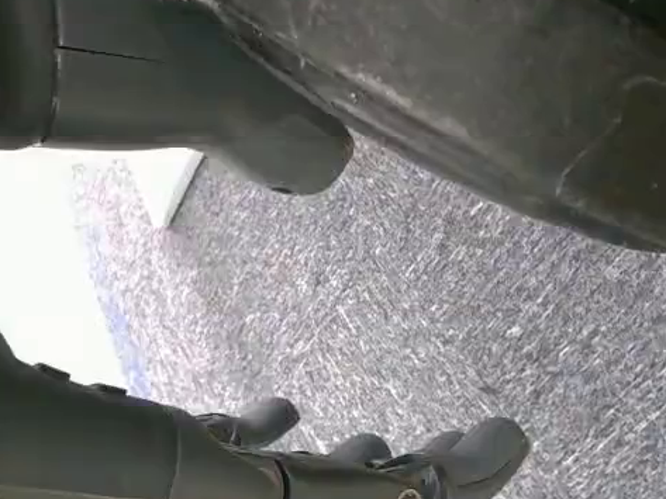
How much farther from the viewer is the spot at pixel (x=75, y=250) than the spot at pixel (x=162, y=269), in cm?
Answer: 37.8
Can you tell me which is farther away, the spot at pixel (x=547, y=353) or the spot at pixel (x=178, y=269)?
Answer: spot at pixel (x=178, y=269)
Let me know the depth of the spot at pixel (x=487, y=300). (Unit: cm)
Answer: 60.3
Find the depth of the spot at pixel (x=324, y=283). (Unit: cm)
Answer: 80.1
Tell me the distance from the viewpoint to the spot at pixel (x=344, y=416). (Unit: cm)
Answer: 76.3
